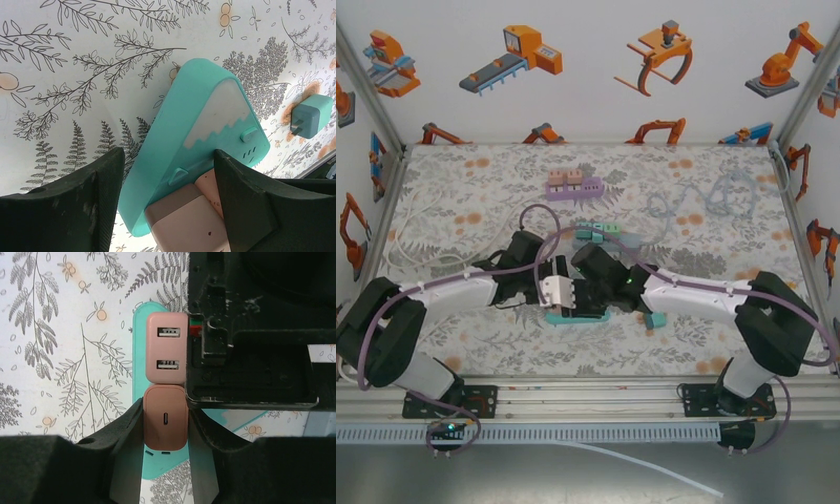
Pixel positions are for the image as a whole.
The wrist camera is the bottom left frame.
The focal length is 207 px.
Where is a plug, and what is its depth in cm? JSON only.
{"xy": [166, 430], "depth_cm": 12.3}
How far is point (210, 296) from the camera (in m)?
0.084
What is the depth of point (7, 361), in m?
0.170
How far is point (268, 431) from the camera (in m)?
0.238
